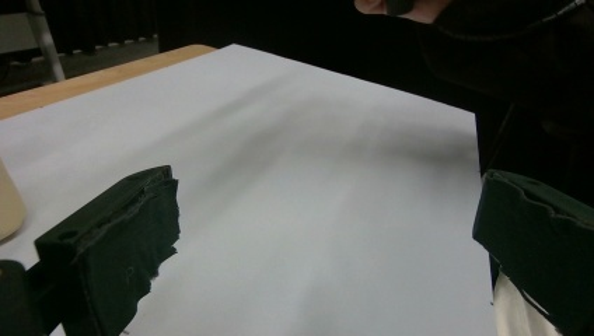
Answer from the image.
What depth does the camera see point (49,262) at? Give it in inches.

I'd estimate 2.2 in.

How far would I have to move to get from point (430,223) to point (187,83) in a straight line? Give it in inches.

That's roughly 15.5 in.

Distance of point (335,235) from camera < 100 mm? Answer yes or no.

No

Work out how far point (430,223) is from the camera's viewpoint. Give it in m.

0.294 m.

